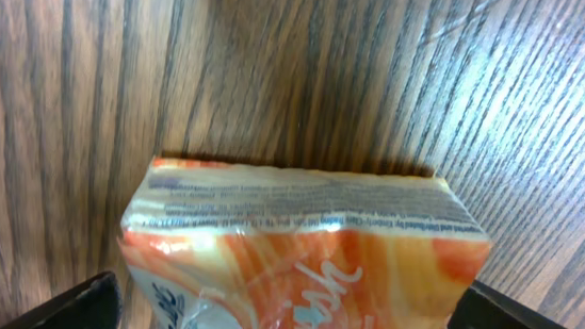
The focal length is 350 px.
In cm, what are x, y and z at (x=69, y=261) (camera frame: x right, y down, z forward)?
(-6.8, 3.0, 10.2)

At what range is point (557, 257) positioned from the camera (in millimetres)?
109

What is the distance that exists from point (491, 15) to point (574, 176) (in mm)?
53

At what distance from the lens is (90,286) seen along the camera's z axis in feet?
0.27

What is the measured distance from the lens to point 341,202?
0.07m

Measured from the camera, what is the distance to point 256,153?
0.09 m

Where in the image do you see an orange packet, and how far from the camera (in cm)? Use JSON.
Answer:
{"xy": [306, 263], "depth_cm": 6.6}

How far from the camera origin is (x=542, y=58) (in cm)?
8.0

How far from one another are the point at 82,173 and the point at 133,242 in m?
0.04

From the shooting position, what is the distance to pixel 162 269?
0.214ft

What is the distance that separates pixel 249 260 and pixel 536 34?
0.08 meters

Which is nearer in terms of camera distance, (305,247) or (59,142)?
(305,247)

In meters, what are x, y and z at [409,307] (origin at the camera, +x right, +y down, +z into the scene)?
(0.024, 0.029, 0.071)

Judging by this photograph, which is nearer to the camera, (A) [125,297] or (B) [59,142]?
(B) [59,142]

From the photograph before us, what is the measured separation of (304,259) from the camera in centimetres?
6.5

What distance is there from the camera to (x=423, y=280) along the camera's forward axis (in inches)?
2.69

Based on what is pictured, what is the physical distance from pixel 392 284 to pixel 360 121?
0.04 meters

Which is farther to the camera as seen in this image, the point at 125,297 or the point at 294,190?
the point at 125,297
